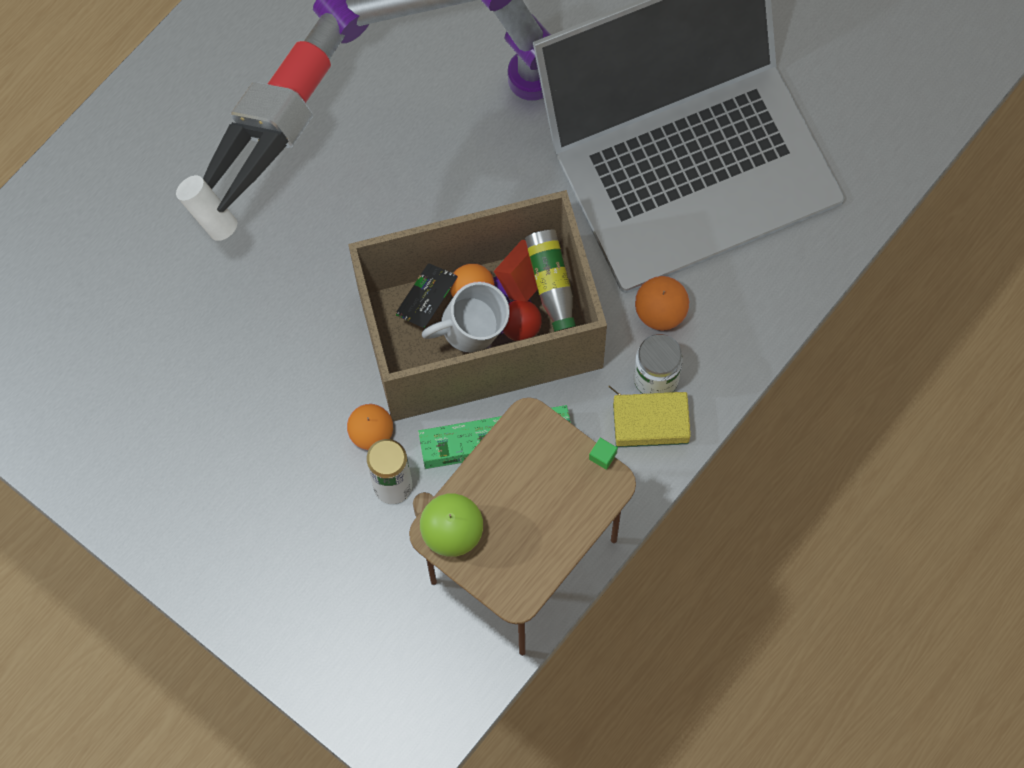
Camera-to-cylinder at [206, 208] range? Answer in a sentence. Its depth is about 2.75 m.
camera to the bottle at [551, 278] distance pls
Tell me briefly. 2.90 m from the camera.
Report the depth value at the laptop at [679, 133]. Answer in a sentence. It's roughly 3.11 m from the lens.
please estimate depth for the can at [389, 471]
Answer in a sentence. Its depth is about 2.83 m.
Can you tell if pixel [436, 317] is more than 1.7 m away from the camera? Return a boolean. True
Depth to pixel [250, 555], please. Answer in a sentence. It's 2.93 m away.
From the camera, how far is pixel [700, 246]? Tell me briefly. 3.06 m or so.
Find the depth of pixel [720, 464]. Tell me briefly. Somewhere near 3.73 m.
